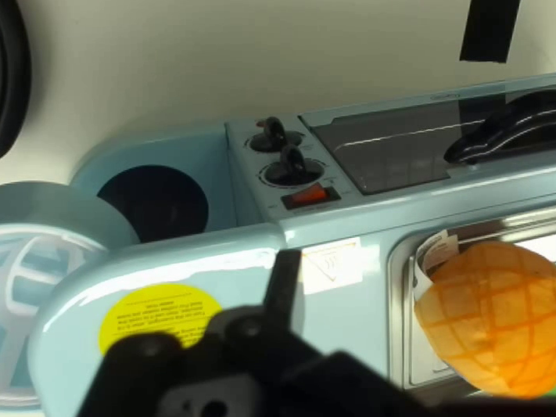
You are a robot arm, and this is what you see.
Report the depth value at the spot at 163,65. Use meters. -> About 0.462 meters.
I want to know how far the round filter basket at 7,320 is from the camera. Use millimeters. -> Approximately 365 millimeters.
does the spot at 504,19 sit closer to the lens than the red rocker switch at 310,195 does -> No.
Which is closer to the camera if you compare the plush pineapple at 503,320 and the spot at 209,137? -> That would be the plush pineapple at 503,320.
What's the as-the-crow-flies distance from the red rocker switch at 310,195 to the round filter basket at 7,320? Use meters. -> Best guess: 0.196 meters.
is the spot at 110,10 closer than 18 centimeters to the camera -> No.
